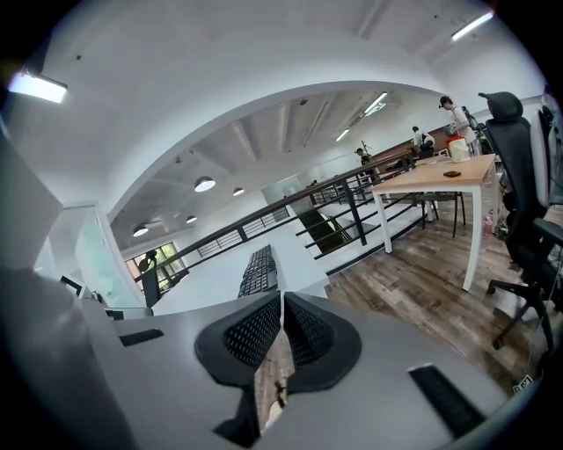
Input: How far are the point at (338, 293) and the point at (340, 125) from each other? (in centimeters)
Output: 675.4 centimeters
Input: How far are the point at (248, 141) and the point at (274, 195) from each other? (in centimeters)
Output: 337.0 centimeters
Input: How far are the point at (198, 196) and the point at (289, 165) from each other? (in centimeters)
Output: 484.8 centimeters
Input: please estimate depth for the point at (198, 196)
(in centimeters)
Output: 587.7 centimeters
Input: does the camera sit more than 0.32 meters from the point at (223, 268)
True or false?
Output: true
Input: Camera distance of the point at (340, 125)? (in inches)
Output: 193.0 inches
